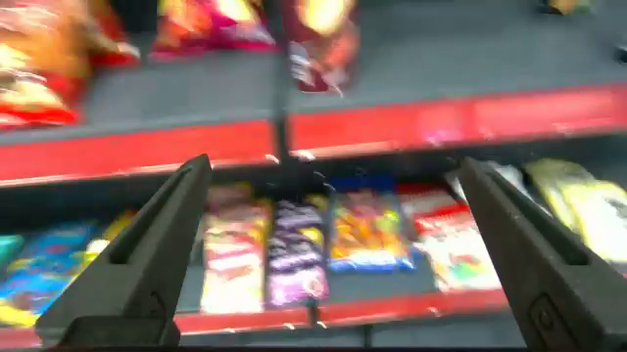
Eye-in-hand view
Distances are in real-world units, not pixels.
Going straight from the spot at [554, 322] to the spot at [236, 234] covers 63 cm.
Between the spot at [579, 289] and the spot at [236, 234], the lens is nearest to the spot at [579, 289].
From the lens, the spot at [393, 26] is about 44 cm away.
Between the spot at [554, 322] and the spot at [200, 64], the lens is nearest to the spot at [554, 322].
